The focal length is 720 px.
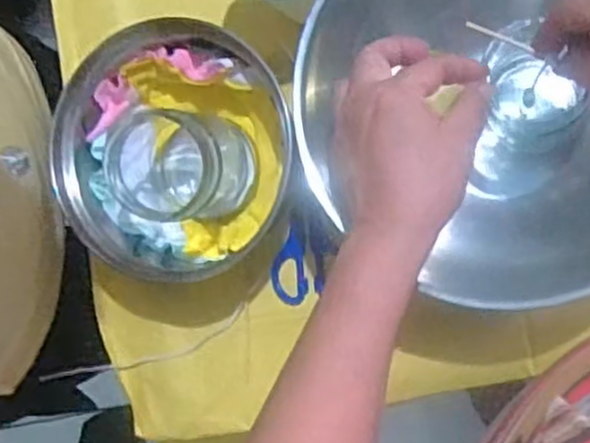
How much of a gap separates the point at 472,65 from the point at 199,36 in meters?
0.190

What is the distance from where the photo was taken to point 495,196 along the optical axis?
1.539ft

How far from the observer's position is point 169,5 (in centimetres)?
56.2

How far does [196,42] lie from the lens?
0.492 m

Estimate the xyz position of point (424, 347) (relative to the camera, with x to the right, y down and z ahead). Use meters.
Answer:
(0.090, 0.086, 0.480)

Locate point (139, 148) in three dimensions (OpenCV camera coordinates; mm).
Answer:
(-104, -50, 526)

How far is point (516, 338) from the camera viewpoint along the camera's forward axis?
466mm

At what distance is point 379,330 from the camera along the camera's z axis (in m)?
0.335

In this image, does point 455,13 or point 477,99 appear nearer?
point 477,99

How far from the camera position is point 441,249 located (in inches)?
17.42

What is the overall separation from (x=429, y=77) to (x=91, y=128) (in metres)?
0.246

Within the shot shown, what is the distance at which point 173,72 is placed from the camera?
0.503m

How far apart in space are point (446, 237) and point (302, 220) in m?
0.108

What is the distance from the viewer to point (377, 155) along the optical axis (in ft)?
1.157

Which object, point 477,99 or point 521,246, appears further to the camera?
point 521,246

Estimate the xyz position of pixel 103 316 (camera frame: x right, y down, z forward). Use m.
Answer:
(-0.135, 0.070, 0.547)

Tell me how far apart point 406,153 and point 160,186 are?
23.9 centimetres

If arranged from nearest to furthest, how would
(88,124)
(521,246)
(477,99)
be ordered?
(477,99) → (521,246) → (88,124)

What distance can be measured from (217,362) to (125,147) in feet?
0.538

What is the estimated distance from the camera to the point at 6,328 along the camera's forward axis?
19.53 inches

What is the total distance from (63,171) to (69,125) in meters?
0.031

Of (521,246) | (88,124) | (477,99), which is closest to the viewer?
(477,99)
